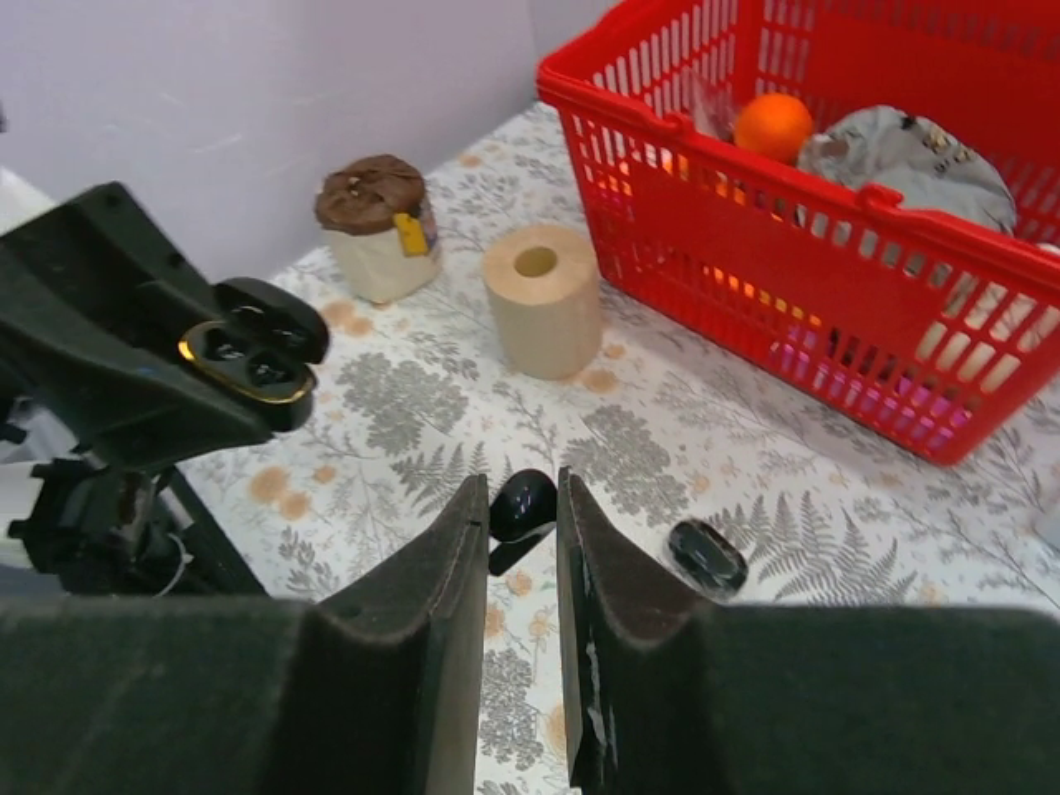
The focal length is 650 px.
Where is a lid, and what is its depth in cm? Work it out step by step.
Location: (358, 199)
Edge pixels: (320, 221), (418, 172)
Span in the image = √((418 - 320)² + (221 - 172)²) = 110 px
Real span ≈ 11.4 cm
Depth = focal length · real span / span in the image = 650 · 11.4 / 110 = 67.4 cm
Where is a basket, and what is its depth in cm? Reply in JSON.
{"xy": [915, 322], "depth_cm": 43.2}
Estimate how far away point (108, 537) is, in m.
0.465
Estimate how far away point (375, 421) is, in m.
0.644
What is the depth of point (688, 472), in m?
0.562
